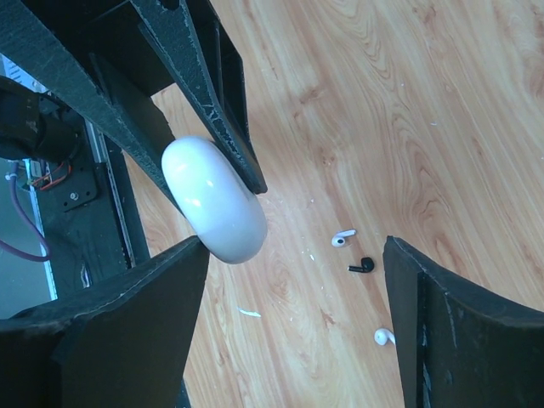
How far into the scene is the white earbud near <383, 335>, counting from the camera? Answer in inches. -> 16.2 in
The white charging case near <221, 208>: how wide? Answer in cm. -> 2.4 cm
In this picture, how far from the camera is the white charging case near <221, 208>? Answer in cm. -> 13.4 cm
